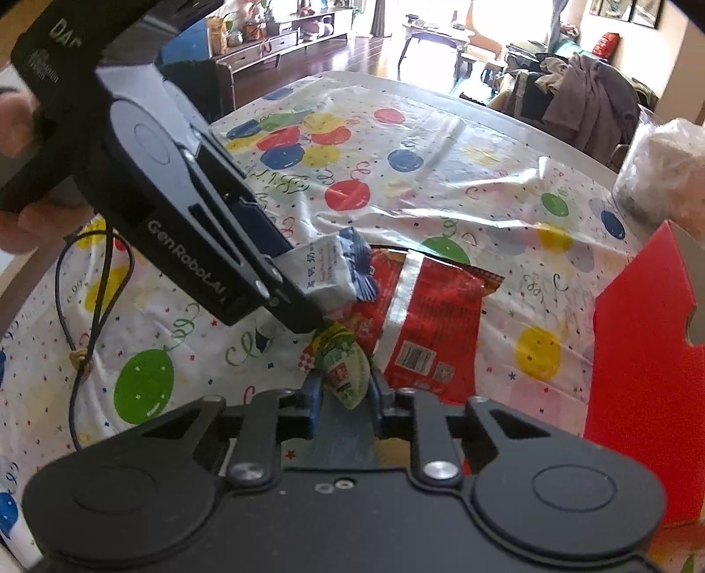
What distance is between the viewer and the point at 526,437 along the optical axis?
0.230 ft

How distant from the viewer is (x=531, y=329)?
213 millimetres

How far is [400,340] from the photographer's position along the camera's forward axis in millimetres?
169

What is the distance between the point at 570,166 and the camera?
0.367m

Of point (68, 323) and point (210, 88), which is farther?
point (210, 88)

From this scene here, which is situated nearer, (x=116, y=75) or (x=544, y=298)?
(x=116, y=75)

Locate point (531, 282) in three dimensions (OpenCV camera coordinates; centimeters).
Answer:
(15.2, -1.5, 23.9)

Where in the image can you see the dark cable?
[96, 317]

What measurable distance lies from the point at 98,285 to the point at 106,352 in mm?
66

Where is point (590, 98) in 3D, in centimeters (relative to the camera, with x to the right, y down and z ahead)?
(122.8, -101.6, 106.7)

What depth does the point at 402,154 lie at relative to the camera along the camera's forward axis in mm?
324

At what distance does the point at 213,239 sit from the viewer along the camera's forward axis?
0.093 meters

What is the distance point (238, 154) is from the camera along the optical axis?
1.006 feet

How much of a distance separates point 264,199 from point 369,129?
172mm

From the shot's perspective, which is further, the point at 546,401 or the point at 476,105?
the point at 476,105

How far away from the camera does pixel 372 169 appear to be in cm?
30.3

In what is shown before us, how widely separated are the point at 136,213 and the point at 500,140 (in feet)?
1.459

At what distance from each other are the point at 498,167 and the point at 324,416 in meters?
0.330
